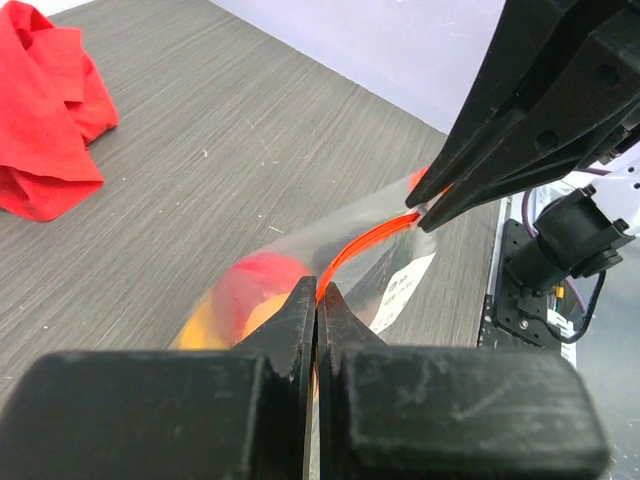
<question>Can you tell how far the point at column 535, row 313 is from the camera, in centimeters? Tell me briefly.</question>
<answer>Roughly 49.1 centimetres.</answer>
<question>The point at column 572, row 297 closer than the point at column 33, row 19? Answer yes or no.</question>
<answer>no</answer>
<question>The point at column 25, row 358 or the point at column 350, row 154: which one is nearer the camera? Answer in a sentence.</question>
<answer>That would be the point at column 25, row 358.</answer>
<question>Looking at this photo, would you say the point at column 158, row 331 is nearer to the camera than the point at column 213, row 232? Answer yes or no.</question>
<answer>yes</answer>
